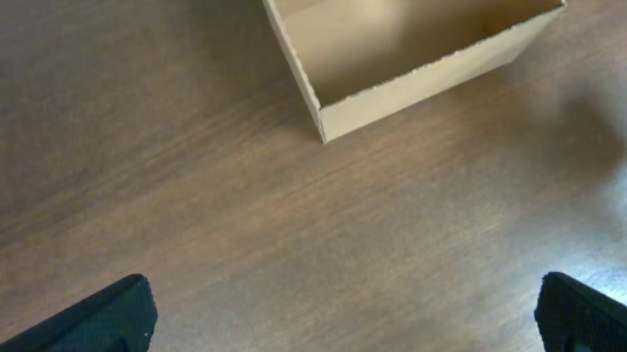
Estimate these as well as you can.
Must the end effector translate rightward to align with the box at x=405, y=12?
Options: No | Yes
Yes
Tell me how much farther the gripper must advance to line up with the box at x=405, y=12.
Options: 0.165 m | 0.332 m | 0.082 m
0.332 m
